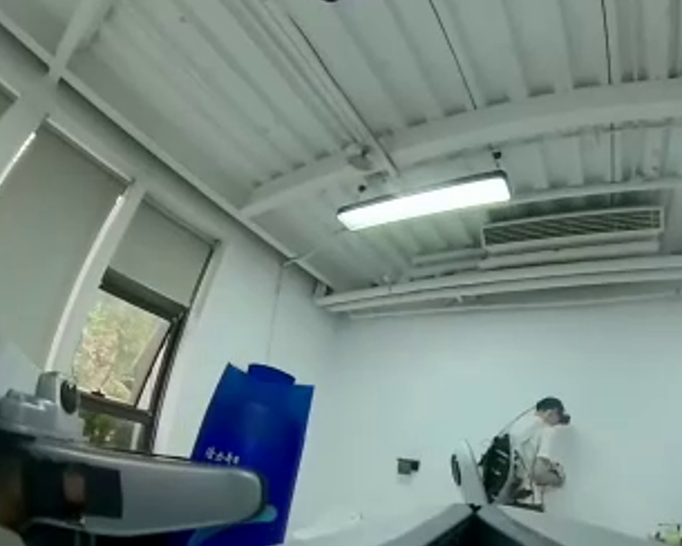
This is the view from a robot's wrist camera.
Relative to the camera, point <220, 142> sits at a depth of 8 feet.
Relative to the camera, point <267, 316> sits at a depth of 11 feet.
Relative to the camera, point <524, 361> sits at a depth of 8 feet.
